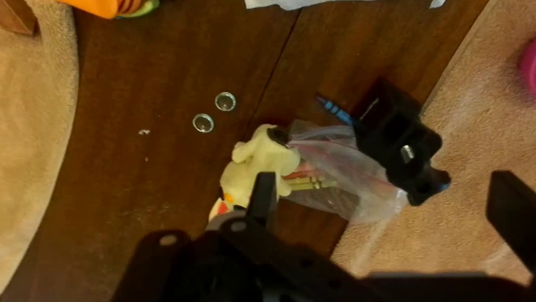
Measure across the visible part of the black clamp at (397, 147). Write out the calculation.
Actual size ≈ 4.7 cm
Edge pixels: (379, 164), (423, 123)
Size in the image = √((423 − 379)² + (164 − 123)²) = 60 px
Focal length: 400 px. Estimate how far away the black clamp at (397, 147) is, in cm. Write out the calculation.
Depth = focal length × actual size ÷ size in the image = 400 × 4.7 ÷ 60 = 31.3 cm
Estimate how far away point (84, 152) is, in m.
0.40
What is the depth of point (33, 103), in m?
0.36
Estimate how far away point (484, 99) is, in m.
0.37
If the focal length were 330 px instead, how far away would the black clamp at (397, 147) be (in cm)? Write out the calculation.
Depth = focal length × actual size ÷ size in the image = 330 × 4.7 ÷ 60 = 25.9 cm
